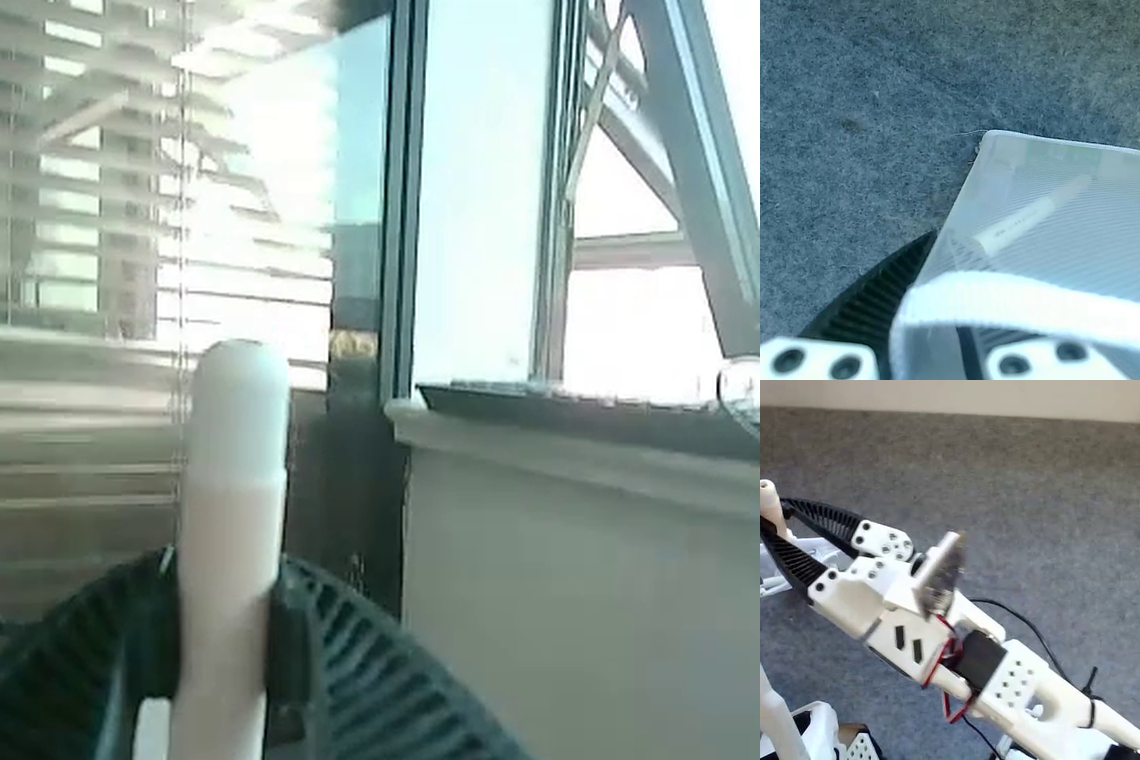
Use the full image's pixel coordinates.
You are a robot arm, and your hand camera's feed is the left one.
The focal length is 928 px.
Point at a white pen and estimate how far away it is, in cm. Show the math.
Location: (227, 521)
Edges: (181, 616), (268, 620)
Size in pixels = sqrt((268 - 181)^2 + (620 - 616)^2) = 87 px
Real size ≈ 1.1 cm
Distance = focal length * real size / size in pixels = 928 * 1.1 / 87 = 11.7 cm
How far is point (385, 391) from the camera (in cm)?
76.2
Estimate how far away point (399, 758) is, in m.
0.088
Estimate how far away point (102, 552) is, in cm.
69.0
